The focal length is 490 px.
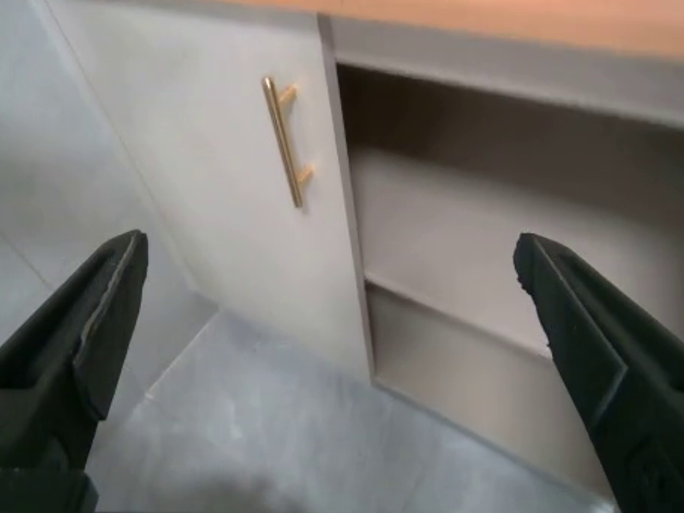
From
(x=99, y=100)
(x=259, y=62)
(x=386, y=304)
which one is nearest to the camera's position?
(x=259, y=62)

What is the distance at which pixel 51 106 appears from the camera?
62.7 cm

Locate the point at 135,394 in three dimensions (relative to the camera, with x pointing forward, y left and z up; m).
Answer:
(0.969, 0.425, -0.283)

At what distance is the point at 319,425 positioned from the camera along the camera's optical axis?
920mm

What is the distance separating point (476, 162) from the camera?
74.4 centimetres

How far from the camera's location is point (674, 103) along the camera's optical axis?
0.29 meters

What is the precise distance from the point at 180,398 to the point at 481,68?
0.89 meters

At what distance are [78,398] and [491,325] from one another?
53.9cm

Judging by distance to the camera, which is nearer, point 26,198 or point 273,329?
point 26,198

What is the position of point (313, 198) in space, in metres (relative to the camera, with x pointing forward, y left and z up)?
(0.537, 0.032, 0.064)

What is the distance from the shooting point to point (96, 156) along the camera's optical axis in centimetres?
71.4

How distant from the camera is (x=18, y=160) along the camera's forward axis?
0.62 metres

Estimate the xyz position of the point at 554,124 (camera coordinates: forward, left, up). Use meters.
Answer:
(0.777, -0.322, 0.202)

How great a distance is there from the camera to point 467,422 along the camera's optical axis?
0.77 m

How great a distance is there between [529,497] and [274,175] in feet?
2.16

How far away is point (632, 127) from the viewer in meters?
0.74

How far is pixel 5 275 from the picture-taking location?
26.44 inches

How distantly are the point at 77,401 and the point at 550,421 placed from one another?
0.79m

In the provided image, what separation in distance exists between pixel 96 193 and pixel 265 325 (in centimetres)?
38.2

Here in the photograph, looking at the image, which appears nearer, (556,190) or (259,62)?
(259,62)

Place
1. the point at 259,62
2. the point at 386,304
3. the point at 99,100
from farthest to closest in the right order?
1. the point at 386,304
2. the point at 99,100
3. the point at 259,62

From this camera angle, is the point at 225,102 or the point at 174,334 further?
the point at 174,334

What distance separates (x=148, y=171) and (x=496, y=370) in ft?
2.05
